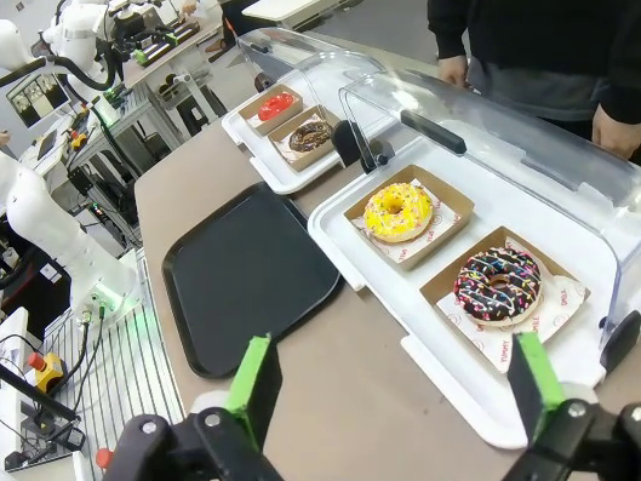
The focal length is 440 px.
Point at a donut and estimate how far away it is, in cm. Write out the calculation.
Location: (499, 281)
Endpoints: (455, 286), (541, 286)
Apparent size = 541 - 455 = 86 px
True size ≈ 9.2 cm
Depth = focal length × true size / apparent size = 440 × 9.2 / 86 = 47.1 cm
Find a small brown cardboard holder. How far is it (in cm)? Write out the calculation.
Location: (416, 248)
Endpoints: (373, 245), (447, 183)
Apparent size = √((447 - 373)² + (245 - 183)²) = 97 px
True size ≈ 13.0 cm
Depth = focal length × true size / apparent size = 440 × 13.0 / 97 = 59.0 cm
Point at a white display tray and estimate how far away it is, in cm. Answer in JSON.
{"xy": [462, 372], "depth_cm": 42.6}
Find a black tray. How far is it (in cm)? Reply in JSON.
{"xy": [246, 273], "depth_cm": 65.7}
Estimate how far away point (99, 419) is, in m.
0.71
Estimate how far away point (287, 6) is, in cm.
167.1
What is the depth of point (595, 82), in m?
0.64
